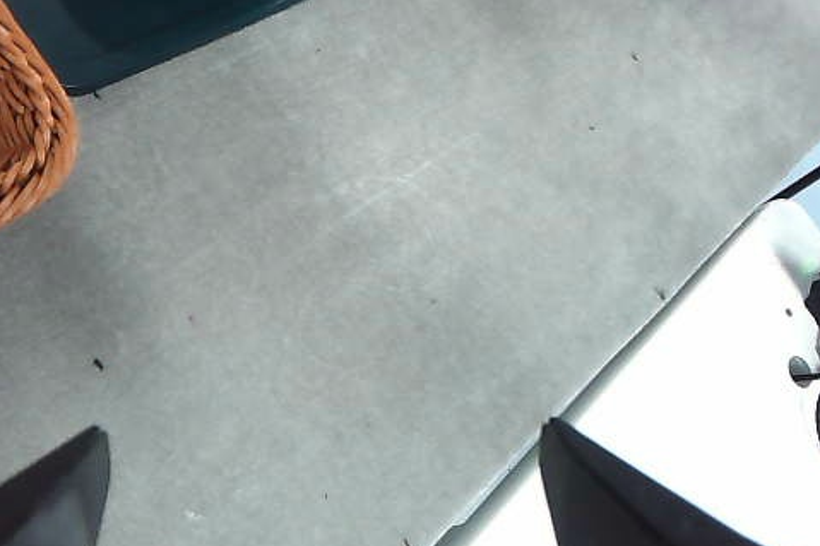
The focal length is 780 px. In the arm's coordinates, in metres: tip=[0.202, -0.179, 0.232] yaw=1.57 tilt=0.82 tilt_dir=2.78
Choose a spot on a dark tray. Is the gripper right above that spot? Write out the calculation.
Dark tray: at (106, 9)
Going straight down, the gripper lands at: (141, 532)
Offset right in the picture ≈ -0.039 m
Offset up in the picture ≈ 0.228 m
Picture right, in the arm's axes = (cos(yaw), sin(yaw)) = (cos(1.57), sin(1.57)) = (0.001, 1.000)
Picture up, in the arm's axes = (-sin(yaw), cos(yaw)) = (-1.000, 0.001)
Move = offset right × picture right + offset up × picture up = -0.039 × (0.001, 1.000) + 0.228 × (-1.000, 0.001) = (-0.228, -0.039) m
Goal = tip + move = (0.202, -0.179) + (-0.228, -0.039) = (-0.026, -0.218) m
Length of the move = √((-0.228)² + (-0.039)²) = 0.231 m
Lined up (within 0.02 m)? 0.231 ≥ 0.02, so no
